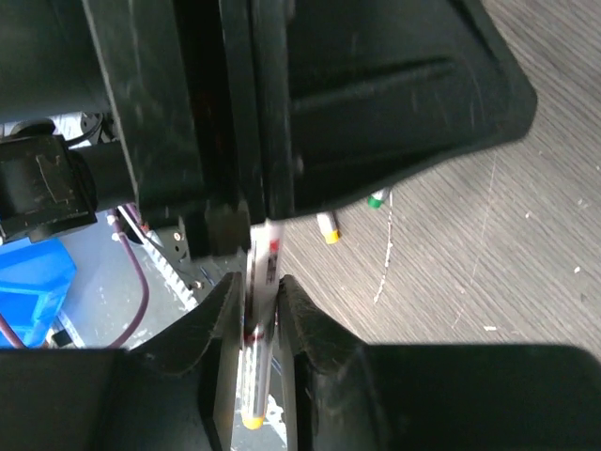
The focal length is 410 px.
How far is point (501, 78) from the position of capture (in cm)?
10.2

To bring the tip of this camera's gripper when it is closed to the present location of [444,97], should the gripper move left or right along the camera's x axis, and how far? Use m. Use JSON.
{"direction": "right", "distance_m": 0.049}

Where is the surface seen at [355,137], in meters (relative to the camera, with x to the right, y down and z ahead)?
(0.012, -0.019, 0.092)

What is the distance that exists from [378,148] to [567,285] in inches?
6.87

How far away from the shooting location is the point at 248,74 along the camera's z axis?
63mm

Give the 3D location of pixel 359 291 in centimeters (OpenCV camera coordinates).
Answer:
(4.1, 4.7, 29.3)

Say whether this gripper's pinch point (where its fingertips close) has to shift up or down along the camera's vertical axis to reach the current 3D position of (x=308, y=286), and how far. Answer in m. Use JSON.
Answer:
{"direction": "down", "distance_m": 0.028}

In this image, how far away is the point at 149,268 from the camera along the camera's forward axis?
1.474 feet

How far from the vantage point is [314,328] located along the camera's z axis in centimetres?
9.0

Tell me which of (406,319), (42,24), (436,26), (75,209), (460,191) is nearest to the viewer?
(42,24)

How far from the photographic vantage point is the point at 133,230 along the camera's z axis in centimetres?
44.5

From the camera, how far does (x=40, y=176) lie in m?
0.289

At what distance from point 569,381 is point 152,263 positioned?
0.451m

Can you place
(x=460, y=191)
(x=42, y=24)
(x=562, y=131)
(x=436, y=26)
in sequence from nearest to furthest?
(x=42, y=24) → (x=436, y=26) → (x=562, y=131) → (x=460, y=191)

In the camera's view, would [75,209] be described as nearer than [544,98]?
No

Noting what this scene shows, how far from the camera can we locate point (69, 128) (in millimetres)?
446

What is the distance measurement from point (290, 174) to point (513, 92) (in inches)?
2.63

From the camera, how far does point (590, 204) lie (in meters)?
0.200

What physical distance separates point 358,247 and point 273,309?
156 mm

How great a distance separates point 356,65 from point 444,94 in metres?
0.025

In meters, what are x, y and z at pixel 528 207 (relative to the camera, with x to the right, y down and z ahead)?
(0.115, -0.009, 0.216)

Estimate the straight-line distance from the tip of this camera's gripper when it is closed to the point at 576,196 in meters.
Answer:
0.159

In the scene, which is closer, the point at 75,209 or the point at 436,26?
the point at 436,26

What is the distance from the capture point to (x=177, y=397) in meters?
0.047

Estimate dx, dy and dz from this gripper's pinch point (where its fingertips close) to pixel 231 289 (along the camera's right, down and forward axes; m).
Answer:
(-0.004, -0.001, -0.031)

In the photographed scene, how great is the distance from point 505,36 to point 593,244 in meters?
0.107
